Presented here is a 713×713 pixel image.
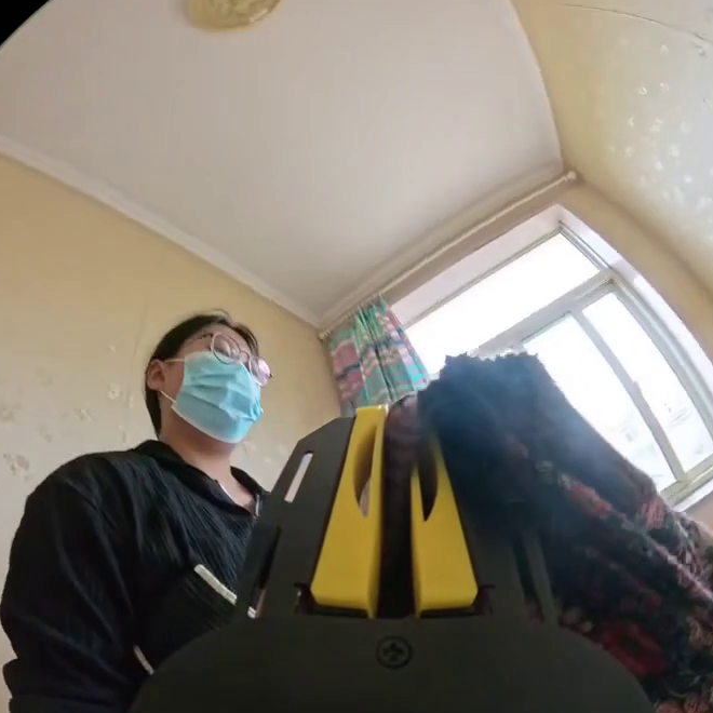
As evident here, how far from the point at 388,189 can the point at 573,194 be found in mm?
1402

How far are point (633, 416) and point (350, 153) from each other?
2350 mm

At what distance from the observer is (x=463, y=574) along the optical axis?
51 mm

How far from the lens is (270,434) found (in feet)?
5.079

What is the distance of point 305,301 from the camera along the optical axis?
2.621 m

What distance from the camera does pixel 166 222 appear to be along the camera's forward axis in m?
1.724

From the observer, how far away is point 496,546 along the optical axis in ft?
0.185

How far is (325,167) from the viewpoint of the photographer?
177.4 centimetres

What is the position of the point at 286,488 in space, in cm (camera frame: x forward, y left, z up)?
(7.9, 2.1, -3.7)

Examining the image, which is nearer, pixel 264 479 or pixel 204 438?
pixel 204 438

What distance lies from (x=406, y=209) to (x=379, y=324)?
2.978ft

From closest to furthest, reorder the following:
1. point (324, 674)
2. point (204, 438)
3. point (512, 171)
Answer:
point (324, 674) → point (204, 438) → point (512, 171)

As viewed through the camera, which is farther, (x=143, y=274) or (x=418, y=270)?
(x=418, y=270)

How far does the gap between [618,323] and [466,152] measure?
61.67 inches

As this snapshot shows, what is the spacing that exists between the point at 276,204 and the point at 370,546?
218.9cm

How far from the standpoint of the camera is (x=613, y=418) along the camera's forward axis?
133.6cm

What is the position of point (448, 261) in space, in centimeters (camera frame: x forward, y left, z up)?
(224.8, -69.9, 75.6)

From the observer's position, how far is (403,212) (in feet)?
7.106

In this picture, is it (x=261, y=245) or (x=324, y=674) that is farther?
(x=261, y=245)

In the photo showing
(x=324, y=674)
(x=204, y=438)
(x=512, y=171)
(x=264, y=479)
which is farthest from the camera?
(x=512, y=171)

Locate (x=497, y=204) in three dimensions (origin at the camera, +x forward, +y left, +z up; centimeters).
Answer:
(213.0, -107.9, 126.7)

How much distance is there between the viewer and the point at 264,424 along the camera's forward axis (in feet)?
5.109

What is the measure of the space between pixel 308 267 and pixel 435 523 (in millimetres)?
2444
